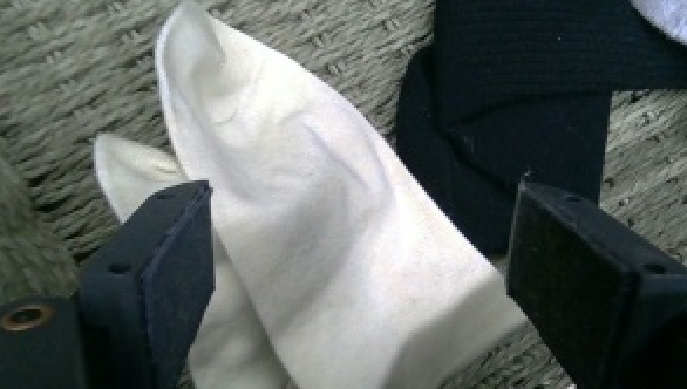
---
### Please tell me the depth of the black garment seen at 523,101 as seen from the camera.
Approx. 7.0 inches

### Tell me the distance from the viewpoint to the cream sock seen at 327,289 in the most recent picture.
Approx. 6.4 inches

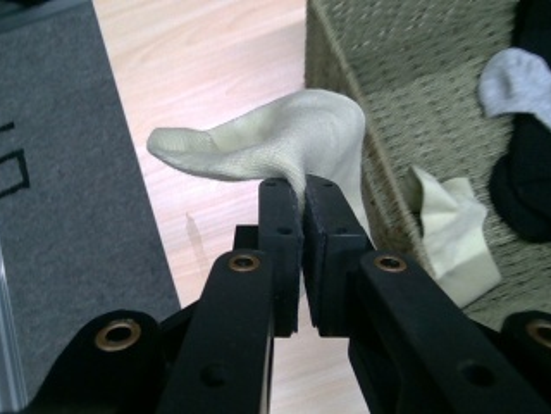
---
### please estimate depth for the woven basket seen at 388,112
Approx. 13.9 inches

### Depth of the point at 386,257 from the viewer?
Approx. 3.1 inches

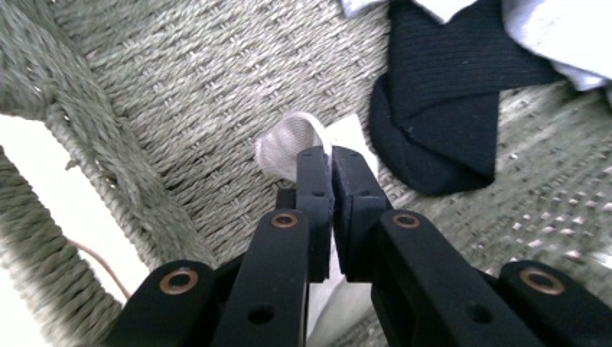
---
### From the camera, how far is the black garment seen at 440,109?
Approx. 7.0 inches

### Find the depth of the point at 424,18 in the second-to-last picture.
Approx. 13.2 inches

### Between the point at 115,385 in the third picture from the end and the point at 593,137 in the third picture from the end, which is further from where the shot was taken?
The point at 593,137 in the third picture from the end

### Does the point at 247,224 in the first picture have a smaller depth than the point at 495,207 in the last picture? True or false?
True

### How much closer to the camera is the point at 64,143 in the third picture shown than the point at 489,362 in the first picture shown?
2.8 inches

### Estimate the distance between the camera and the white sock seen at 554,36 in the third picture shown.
Approx. 6.6 inches

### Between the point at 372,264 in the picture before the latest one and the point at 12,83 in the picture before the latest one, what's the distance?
Approx. 53.4 inches

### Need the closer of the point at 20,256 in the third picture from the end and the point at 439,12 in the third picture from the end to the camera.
The point at 20,256 in the third picture from the end

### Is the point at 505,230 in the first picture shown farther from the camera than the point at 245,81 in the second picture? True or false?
False

